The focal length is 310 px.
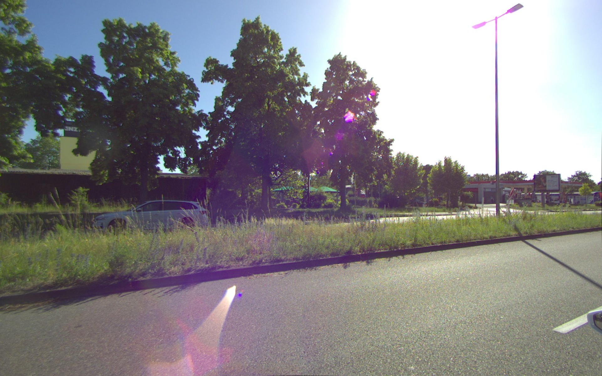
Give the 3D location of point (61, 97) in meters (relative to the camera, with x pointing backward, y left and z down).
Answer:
(-20.64, 16.14, -5.93)

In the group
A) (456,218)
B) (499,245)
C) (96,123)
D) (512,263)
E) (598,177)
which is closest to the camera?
(512,263)

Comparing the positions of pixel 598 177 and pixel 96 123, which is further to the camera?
pixel 598 177

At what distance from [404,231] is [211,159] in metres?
21.7

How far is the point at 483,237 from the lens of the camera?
31.9 ft

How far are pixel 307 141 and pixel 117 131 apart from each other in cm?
1429

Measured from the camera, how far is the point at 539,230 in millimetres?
11724

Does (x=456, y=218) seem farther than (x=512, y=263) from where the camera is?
Yes

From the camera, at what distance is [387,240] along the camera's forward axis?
7940 millimetres

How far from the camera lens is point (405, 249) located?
775 centimetres

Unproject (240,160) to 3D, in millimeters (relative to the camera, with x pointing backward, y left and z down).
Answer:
(-28160, 5730, -2631)

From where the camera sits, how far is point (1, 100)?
19.8m

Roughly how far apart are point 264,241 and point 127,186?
2927cm

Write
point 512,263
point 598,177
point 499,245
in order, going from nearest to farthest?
point 512,263, point 499,245, point 598,177

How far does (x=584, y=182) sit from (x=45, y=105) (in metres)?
89.7

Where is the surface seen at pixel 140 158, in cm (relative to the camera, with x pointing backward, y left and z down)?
(-2339, 1232, -236)

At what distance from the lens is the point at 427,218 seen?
38.5 feet

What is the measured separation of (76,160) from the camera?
42715 mm

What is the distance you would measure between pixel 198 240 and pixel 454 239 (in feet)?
23.2

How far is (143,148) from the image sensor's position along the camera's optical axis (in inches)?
917

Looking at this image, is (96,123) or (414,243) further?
(96,123)

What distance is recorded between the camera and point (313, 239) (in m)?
7.03

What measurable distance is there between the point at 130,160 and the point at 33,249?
19.8m
